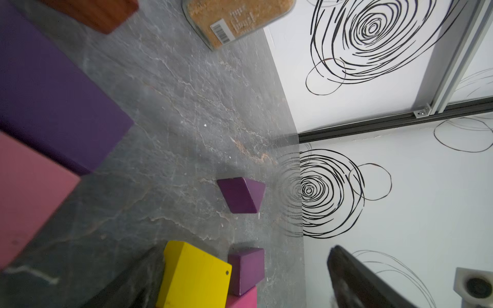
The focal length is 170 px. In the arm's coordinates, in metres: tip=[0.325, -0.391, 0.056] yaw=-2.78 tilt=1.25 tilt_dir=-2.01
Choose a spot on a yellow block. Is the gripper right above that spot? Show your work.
Yellow block: pixel (196, 279)
Where the gripper would land: (196, 247)
Error right in the image ≈ 0.000 m
Error up in the image ≈ -0.017 m
Image right, in the arm's axes = (cos(yaw), sin(yaw)) = (cos(-2.78), sin(-2.78)) = (-0.935, -0.354)
Image up, in the arm's axes = (-sin(yaw), cos(yaw)) = (0.354, -0.935)
Move = error right × image right + error up × image up = 0.000 × (-0.935, -0.354) + (-0.017) × (0.354, -0.935) = (-0.006, 0.016) m
New position = tip + move = (0.325, -0.391) + (-0.006, 0.016) = (0.319, -0.375) m
Distance to move = √((-0.006)² + 0.016²) = 0.017 m
Lined up (within 0.02 m)? 0.017 < 0.02, so yes
